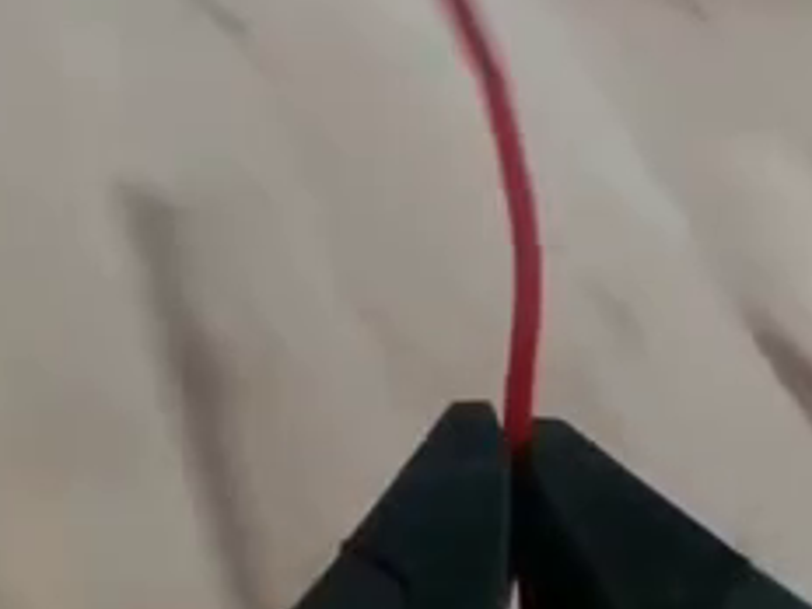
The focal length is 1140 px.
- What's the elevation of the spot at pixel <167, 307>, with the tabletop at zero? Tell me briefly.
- Relative to the tabletop, the height of the spot at pixel <167, 307> is 0.0 cm.
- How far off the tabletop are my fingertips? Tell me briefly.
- The fingertips are 10.7 cm off the tabletop.
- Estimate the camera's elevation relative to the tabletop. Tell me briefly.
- The camera is 20.1 cm above the tabletop.
